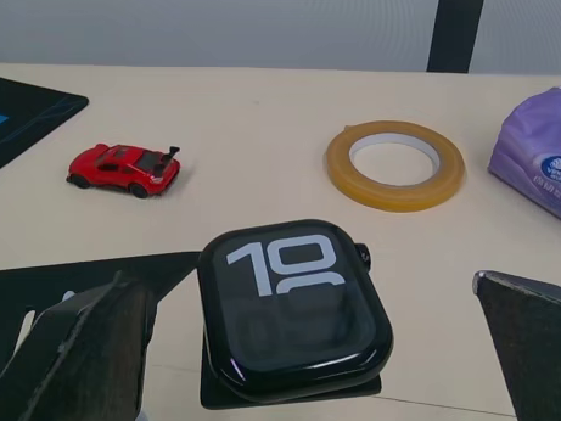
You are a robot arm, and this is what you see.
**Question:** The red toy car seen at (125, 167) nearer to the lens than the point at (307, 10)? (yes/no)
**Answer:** yes

